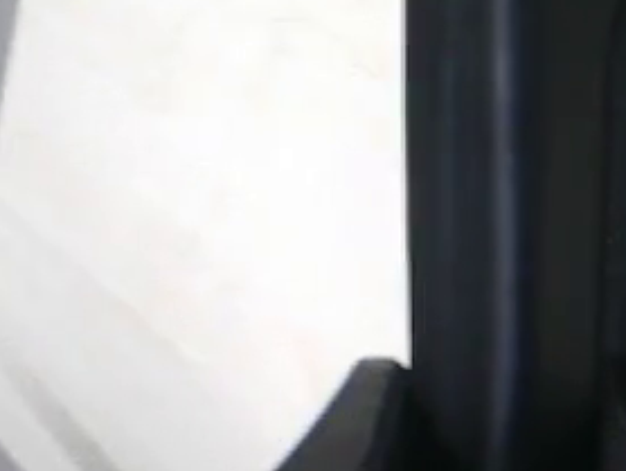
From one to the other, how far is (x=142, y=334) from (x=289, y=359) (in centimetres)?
12.3

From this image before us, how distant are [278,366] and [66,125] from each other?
0.732ft

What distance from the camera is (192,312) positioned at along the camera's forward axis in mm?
566

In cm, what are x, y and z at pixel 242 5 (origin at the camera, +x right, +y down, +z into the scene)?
(-3.3, -10.8, 52.4)

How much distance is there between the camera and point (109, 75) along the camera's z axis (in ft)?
2.02

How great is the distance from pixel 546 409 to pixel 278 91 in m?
0.42

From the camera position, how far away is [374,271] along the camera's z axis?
46.1 centimetres

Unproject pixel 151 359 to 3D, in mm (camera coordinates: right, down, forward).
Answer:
(-82, 64, 595)

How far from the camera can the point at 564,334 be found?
9.8cm

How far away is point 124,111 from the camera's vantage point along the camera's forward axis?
0.61m

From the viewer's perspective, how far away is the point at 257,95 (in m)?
0.52

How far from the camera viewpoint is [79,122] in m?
0.64

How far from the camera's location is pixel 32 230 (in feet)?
2.25

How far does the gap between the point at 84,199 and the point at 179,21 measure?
0.423ft

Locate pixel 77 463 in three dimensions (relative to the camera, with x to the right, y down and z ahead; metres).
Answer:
(-0.129, 0.126, 0.653)

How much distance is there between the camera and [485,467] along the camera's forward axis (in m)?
0.10

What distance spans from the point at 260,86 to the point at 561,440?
0.43 metres
